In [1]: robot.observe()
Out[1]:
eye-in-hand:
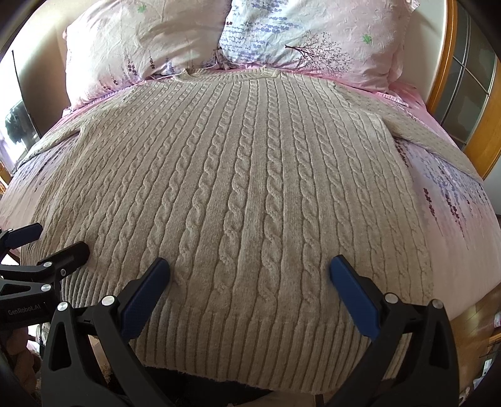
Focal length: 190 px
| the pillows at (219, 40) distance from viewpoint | 31.1 cm |
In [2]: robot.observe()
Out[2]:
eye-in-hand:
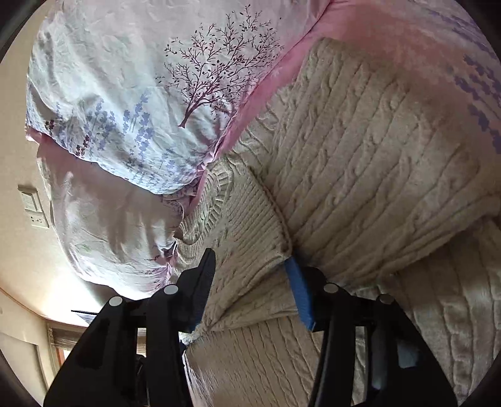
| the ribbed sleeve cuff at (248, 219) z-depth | 16.4 cm |
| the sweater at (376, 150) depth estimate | 7.4 cm |
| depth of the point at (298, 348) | 10.4 cm |
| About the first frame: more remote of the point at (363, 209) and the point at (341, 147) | The point at (341, 147) |
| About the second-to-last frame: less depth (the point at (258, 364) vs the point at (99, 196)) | The point at (258, 364) |
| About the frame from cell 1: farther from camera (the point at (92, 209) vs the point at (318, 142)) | The point at (318, 142) |
